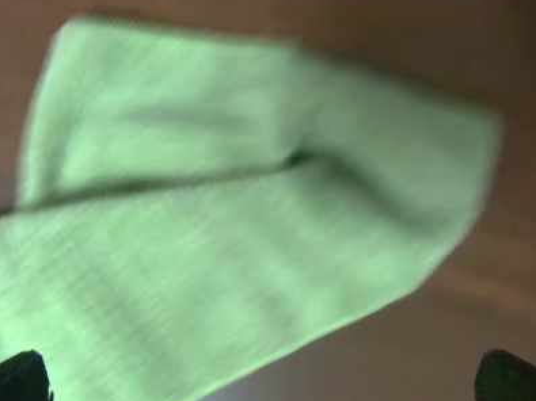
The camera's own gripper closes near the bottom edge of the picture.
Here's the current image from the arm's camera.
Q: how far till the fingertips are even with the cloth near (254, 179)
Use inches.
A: ~6.7 in.
